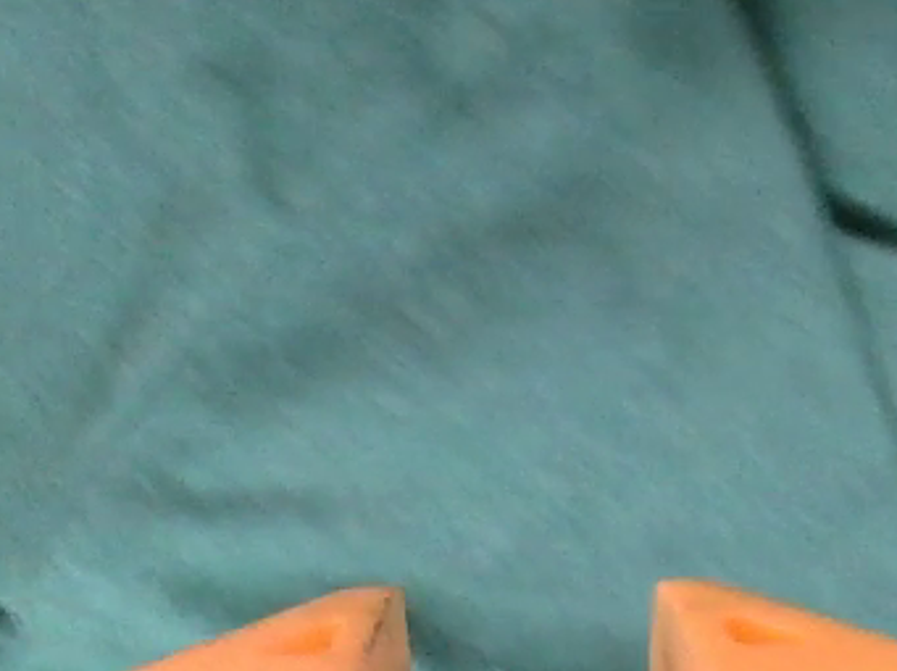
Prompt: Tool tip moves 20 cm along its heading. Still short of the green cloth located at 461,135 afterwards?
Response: No

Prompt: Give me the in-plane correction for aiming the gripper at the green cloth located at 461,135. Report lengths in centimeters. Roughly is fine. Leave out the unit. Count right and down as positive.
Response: [-1, -2]

